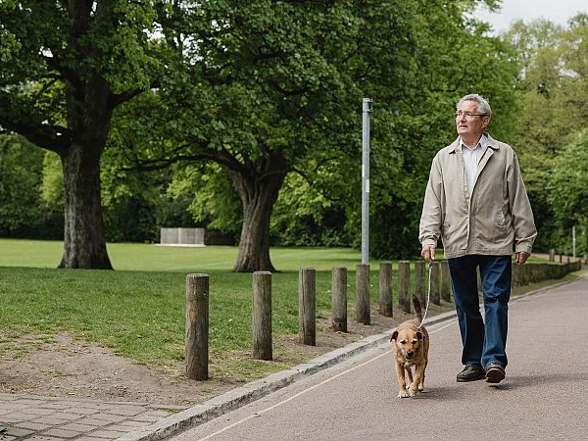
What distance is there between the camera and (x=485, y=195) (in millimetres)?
7472

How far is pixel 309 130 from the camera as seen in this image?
24684 millimetres

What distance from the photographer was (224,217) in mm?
50567

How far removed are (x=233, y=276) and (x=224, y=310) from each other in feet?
28.5

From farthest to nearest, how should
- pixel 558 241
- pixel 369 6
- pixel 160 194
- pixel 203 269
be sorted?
1. pixel 160 194
2. pixel 558 241
3. pixel 203 269
4. pixel 369 6

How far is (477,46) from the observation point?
36389 mm

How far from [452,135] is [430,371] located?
2349 centimetres

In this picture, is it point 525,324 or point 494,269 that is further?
point 525,324

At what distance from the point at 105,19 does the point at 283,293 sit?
7927 millimetres

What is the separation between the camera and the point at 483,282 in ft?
25.0

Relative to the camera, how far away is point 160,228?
79256 millimetres

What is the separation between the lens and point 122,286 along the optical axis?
16.0 metres

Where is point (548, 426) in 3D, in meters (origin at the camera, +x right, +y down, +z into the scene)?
(1.60, 1.30, 5.97)

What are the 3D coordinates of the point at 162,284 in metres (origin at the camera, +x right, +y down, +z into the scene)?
(-2.42, 1.18, 17.56)

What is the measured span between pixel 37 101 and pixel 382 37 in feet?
30.9

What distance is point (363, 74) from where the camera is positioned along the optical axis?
27081 millimetres

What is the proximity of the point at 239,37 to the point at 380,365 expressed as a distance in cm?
1446

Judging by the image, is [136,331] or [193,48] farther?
[193,48]

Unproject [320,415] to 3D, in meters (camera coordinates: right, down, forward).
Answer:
(0.19, 1.38, 6.78)

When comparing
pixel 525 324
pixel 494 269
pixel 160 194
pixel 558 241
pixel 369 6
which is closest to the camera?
pixel 494 269

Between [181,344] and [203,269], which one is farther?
[203,269]

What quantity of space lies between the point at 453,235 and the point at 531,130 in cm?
6271

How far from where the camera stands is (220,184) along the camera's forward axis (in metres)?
37.2
